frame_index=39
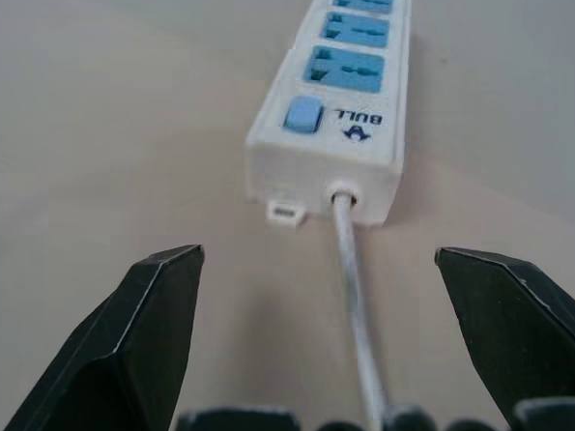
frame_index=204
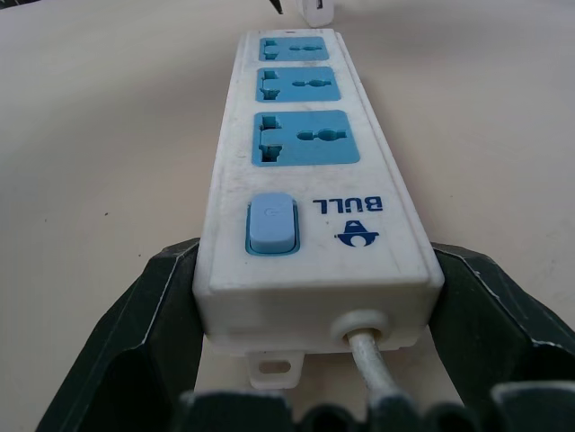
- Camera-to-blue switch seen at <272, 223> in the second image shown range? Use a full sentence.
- The depth at the blue switch seen at <272, 223> in the second image shown is 8.3 cm.
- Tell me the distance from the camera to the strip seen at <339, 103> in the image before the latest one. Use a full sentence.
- The strip seen at <339, 103> in the image before the latest one has a depth from the camera of 16.3 cm.
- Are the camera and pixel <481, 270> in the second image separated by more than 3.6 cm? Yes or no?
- yes
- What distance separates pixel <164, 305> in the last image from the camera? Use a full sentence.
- Measured from the camera, pixel <164, 305> in the last image is 6.5 cm away.
